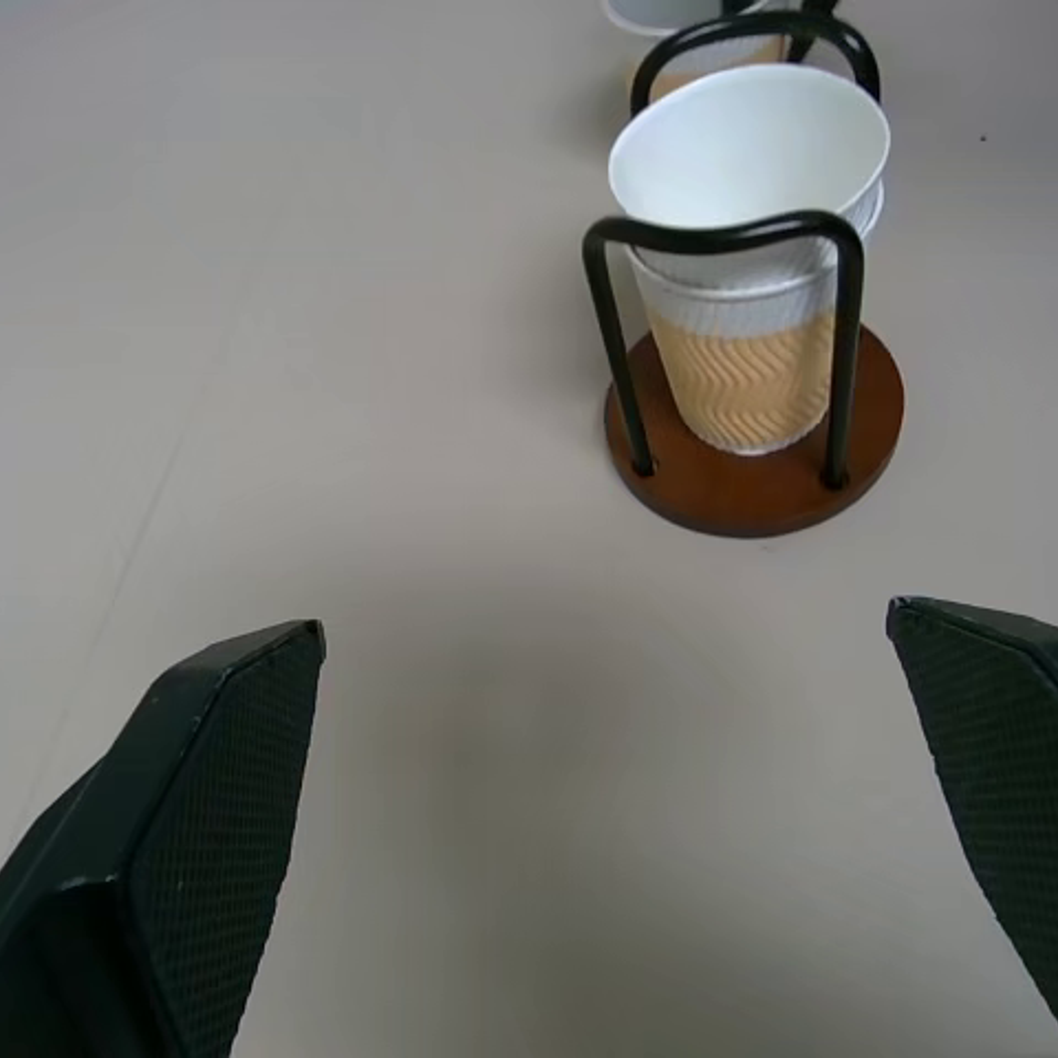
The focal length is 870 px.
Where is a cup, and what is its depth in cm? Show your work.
Location: (754, 144)
Opposite edges: (732, 72), (807, 432)
Apparent size = sqrt((807 - 732)^2 + (432 - 72)^2) = 368 px
True size ≈ 11.2 cm
Distance from the camera = focal length * true size / apparent size = 870 * 11.2 / 368 = 26.5 cm
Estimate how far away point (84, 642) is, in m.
0.343
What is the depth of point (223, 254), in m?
0.433
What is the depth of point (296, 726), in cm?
9.5
